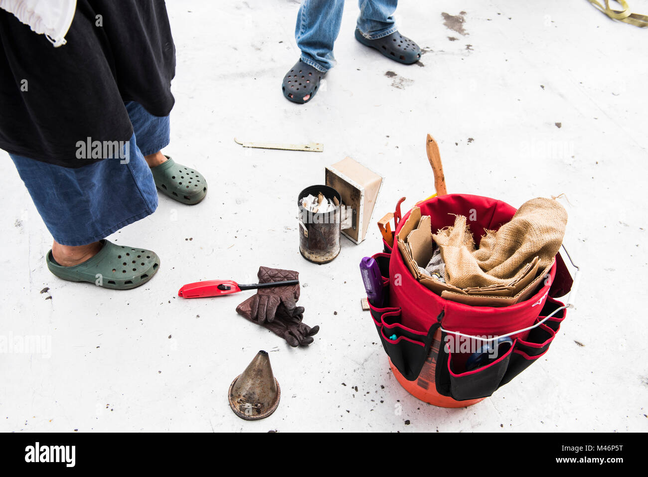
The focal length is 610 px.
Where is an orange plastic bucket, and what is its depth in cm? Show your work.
Position in the image: (429, 381)
Edge pixels: (390, 360), (452, 407)
Size in pixels = √((452 - 390)² + (407 - 360)²) = 78 px
Actual size ≈ 17.1 cm
Depth = focal length × actual size / size in pixels = 610 × 17.1 / 78 = 133.7 cm
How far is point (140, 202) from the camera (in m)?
1.539
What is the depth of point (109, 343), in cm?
149.4
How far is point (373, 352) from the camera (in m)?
1.494
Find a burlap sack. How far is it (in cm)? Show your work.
Position in the image: (503, 245)
Edge pixels: (445, 267), (566, 222)
Size in pixels = √((566 - 445)² + (267 - 222)²) = 129 px
Actual size ≈ 25.7 cm
Depth = focal length × actual size / size in pixels = 610 × 25.7 / 129 = 121.5 cm
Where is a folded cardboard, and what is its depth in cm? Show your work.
Position in the image: (498, 299)
Edge pixels: (441, 297), (545, 277)
Size in pixels = √((545 - 441)² + (297 - 277)²) = 106 px
Actual size ≈ 19.5 cm
Depth = focal length × actual size / size in pixels = 610 × 19.5 / 106 = 112.2 cm
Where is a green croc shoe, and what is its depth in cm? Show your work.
Position in the image: (110, 267)
Edge pixels: (49, 270), (159, 265)
Size in pixels = √((159 - 49)² + (270 - 265)²) = 110 px
Actual size ≈ 28.8 cm
Depth = focal length × actual size / size in pixels = 610 × 28.8 / 110 = 159.7 cm
